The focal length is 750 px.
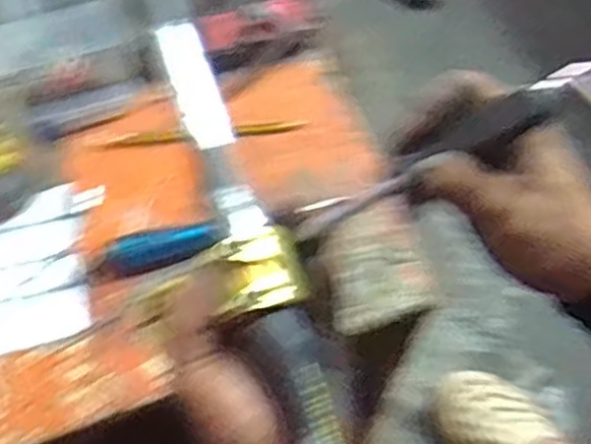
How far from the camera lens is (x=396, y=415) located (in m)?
1.032

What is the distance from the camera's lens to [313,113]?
681mm

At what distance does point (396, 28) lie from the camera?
53.54 inches

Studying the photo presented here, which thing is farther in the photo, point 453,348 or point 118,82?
point 453,348

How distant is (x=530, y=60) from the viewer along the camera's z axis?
4.549 ft

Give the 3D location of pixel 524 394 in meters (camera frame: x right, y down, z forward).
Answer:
(0.307, 0.231, 1.017)

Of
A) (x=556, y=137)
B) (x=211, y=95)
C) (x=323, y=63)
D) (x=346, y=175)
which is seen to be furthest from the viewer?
(x=323, y=63)

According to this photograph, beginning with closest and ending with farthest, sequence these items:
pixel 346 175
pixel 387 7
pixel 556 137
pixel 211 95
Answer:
pixel 556 137, pixel 211 95, pixel 346 175, pixel 387 7

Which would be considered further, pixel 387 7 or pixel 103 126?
pixel 387 7

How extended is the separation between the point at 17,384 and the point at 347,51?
0.894 metres

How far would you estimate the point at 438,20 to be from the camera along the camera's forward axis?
1377mm

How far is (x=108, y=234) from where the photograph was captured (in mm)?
622

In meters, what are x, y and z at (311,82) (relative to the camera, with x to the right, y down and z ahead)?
(0.015, -0.129, 0.692)

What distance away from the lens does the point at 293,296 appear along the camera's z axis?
0.409 metres

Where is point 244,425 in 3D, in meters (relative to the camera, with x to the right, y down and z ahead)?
(-0.027, 0.108, 0.399)

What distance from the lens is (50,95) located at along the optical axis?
2.142ft

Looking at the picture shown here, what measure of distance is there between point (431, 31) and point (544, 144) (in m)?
1.029

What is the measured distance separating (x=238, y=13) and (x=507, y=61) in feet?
2.705

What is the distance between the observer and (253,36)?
701mm

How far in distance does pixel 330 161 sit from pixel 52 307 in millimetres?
265

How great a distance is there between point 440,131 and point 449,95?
20 millimetres

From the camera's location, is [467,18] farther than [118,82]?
Yes
